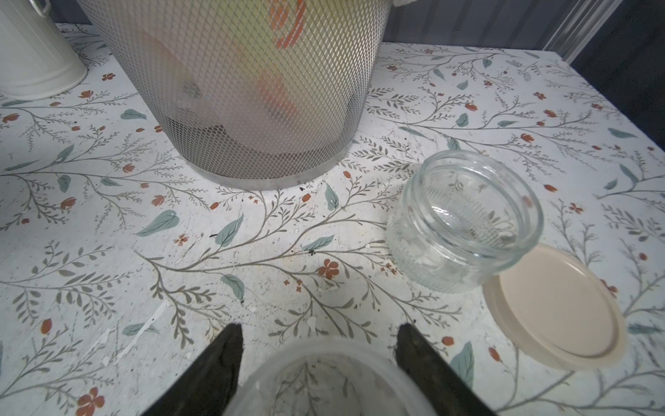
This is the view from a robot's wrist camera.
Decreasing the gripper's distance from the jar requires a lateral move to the right.
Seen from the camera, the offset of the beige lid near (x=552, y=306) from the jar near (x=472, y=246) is 7.5 cm to the right, 4.4 cm down and 2.8 cm forward.
